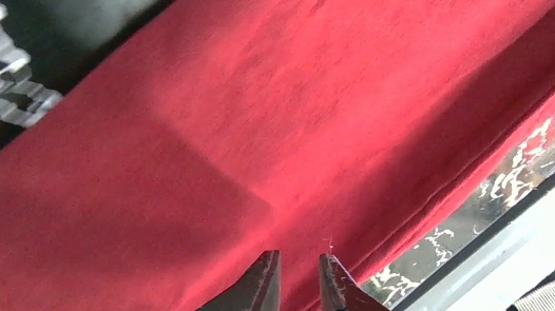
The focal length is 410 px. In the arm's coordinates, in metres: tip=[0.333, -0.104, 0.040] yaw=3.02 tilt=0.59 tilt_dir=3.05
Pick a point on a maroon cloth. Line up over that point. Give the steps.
Maroon cloth: pixel (318, 101)
Spot straight below the gripper: (270, 226)
Error right in the image ~ 0.019 m
Error up in the image ~ 0.051 m
Image right, in the arm's axes = (cos(yaw), sin(yaw)) = (cos(3.02), sin(3.02)) = (-0.993, 0.121)
Image up, in the arm's axes = (-sin(yaw), cos(yaw)) = (-0.121, -0.993)
Move = error right * image right + error up * image up = 0.019 * (-0.993, 0.121) + 0.051 * (-0.121, -0.993) = (-0.025, -0.048) m
Goal = tip + move = (0.333, -0.104) + (-0.025, -0.048) = (0.308, -0.152) m
Distance to move = sqrt((-0.025)**2 + (-0.048)**2) = 0.054 m
Lined up to begin with (within 0.02 m)? 0.054 >= 0.02, so no
